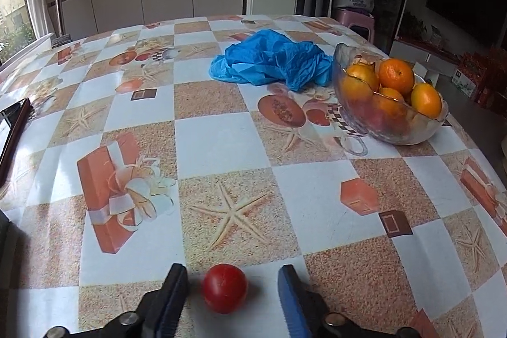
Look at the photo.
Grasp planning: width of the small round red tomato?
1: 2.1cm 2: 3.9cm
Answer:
1: 2.1cm
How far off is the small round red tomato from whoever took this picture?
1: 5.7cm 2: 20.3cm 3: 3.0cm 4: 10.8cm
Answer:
4: 10.8cm
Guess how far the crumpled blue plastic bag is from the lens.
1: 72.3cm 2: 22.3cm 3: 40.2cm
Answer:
2: 22.3cm
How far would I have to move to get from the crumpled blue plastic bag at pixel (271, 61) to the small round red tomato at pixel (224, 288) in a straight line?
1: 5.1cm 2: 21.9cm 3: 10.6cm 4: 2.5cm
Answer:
2: 21.9cm
